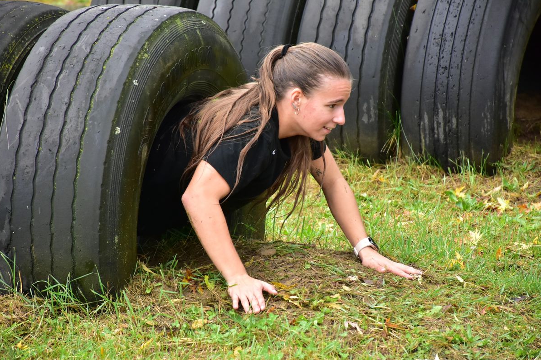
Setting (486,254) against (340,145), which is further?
(340,145)

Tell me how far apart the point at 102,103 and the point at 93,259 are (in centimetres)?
68

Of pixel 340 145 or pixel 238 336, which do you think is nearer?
pixel 238 336

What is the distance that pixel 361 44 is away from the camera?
404 inches

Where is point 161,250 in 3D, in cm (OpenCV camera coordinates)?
(-61, 39, 671)

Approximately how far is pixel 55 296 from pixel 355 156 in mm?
5993

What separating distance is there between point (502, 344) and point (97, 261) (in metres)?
1.81

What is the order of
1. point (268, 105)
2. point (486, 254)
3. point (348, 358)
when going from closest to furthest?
1. point (348, 358)
2. point (268, 105)
3. point (486, 254)

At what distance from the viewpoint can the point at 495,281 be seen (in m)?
6.54

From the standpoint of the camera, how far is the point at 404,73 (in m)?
10.4

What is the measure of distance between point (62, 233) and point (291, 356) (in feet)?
3.66

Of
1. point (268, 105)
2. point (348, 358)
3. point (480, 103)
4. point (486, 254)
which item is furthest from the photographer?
point (480, 103)

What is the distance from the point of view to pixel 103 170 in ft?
16.9

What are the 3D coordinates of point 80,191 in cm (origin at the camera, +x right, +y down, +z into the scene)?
(-81, 5, 513)

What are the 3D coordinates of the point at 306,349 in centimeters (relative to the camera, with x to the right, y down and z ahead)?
(15, 69, 495)

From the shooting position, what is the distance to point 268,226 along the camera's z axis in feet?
28.3

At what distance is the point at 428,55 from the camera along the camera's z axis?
10063 millimetres

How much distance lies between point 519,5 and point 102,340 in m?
5.63

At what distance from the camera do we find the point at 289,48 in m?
6.12

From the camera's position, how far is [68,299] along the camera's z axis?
5.42m

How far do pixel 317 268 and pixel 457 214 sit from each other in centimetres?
333

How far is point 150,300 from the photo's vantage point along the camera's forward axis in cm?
556

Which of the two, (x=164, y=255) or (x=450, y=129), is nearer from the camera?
(x=164, y=255)
